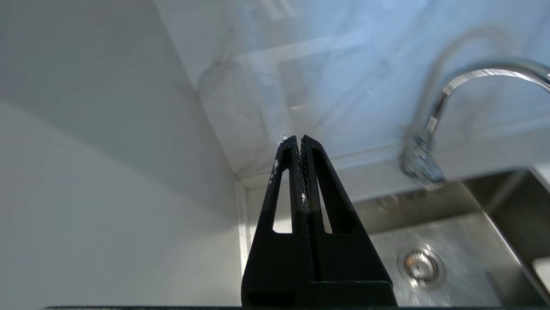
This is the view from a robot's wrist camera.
What's the z-distance of point [99, 265] from the camera (meters)? Digits only.
=> 0.196
Let me know the depth of point [123, 145]. (in meters) Digits only.
=> 0.248
Please tell me the depth of point [235, 15] as seen from the camera. (in meters) Digits only.
=> 0.364
depth check: point [112, 266] beyond point [217, 66]? Return a boolean.
=> false
